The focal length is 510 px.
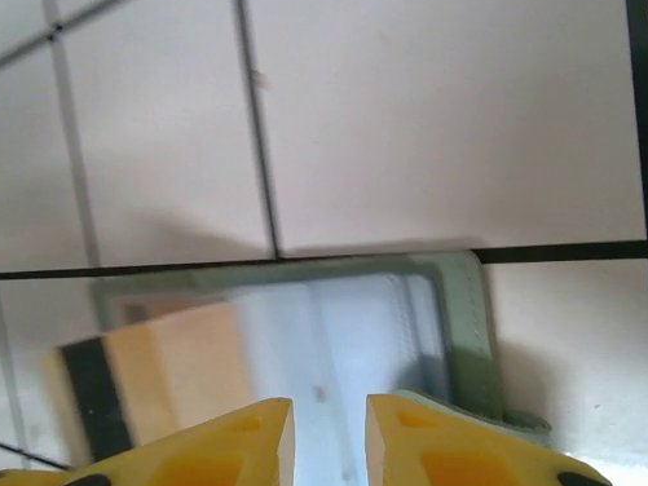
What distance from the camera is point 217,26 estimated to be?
6.17 inches

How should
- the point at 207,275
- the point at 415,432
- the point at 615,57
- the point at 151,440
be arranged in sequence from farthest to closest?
the point at 207,275
the point at 151,440
the point at 615,57
the point at 415,432

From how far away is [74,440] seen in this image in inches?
5.88

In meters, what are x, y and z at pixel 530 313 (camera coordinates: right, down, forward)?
(0.048, 0.016, 0.119)

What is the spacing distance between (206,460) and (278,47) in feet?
0.377

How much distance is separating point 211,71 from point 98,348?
91 millimetres

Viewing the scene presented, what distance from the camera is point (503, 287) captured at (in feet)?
0.400

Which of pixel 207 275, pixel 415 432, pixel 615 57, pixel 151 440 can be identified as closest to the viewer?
pixel 415 432

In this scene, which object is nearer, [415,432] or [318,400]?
[415,432]

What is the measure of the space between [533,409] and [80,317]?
0.190 metres

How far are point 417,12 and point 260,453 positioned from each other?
104 mm

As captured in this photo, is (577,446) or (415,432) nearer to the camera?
(415,432)

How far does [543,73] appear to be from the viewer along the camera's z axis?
11.0 centimetres

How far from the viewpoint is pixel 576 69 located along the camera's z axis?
4.18 inches

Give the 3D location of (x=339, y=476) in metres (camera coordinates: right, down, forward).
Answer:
(0.004, 0.067, 0.148)

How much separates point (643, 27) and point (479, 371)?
0.082 meters

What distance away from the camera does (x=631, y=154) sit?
0.338 ft

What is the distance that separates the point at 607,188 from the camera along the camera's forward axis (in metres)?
0.107

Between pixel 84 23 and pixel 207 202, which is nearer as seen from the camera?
pixel 207 202

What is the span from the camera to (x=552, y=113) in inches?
4.32

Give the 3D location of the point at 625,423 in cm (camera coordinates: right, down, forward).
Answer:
(6.6, 3.9, 11.2)

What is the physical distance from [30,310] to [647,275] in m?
0.259

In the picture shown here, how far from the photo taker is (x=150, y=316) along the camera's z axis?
19.7 cm
